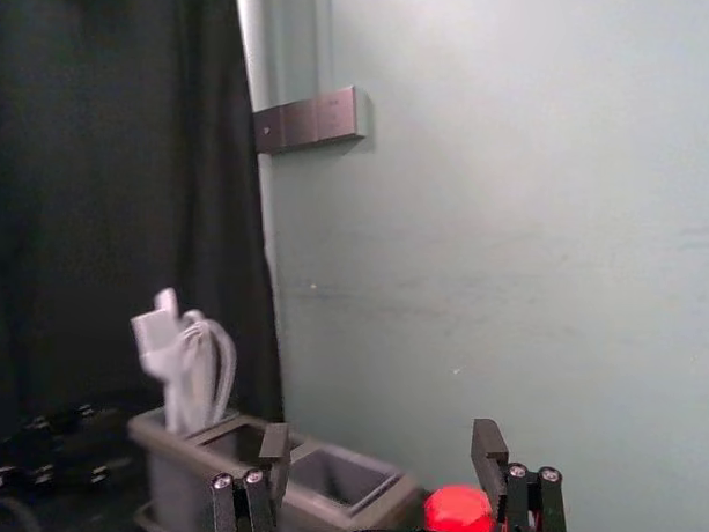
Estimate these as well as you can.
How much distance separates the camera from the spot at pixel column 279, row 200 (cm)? 99.7
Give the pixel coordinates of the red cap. column 457, row 512
